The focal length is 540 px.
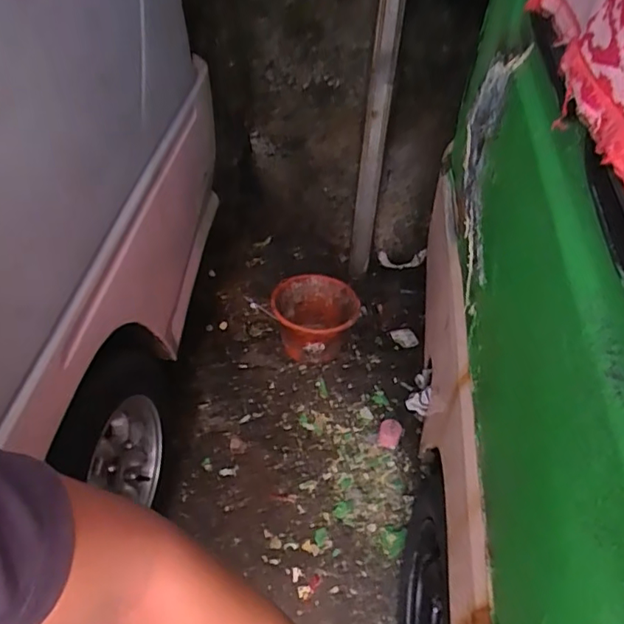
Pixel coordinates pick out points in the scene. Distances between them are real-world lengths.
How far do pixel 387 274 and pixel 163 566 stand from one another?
1674 millimetres

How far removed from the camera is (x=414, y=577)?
1118 mm

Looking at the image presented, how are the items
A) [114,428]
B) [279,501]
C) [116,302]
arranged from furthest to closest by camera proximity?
[279,501], [114,428], [116,302]

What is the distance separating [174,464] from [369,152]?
3.483 feet

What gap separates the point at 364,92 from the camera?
1557 millimetres

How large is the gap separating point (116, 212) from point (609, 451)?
899 millimetres

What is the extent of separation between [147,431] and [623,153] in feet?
3.554

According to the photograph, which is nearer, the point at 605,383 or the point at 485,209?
the point at 605,383

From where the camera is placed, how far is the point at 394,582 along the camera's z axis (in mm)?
1264

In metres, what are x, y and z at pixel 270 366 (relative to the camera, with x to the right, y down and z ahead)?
(-0.129, 0.171, 1.681)

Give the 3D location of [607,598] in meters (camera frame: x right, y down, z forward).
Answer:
(0.188, 0.183, 0.345)

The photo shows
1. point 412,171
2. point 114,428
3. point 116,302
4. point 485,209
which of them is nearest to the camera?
point 485,209

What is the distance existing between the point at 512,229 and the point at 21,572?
570mm

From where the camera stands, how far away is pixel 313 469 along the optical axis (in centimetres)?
144.0

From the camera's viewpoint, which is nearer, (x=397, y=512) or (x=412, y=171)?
(x=397, y=512)

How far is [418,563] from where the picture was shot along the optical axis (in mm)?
1103

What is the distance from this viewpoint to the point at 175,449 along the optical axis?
4.885 ft

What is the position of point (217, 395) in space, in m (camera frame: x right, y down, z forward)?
(-0.284, 0.251, 1.622)

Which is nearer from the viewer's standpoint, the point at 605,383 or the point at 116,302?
the point at 605,383

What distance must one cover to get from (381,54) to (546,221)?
106.3cm

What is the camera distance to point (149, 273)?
1142mm

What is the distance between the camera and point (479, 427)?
676mm

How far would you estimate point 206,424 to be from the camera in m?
1.545
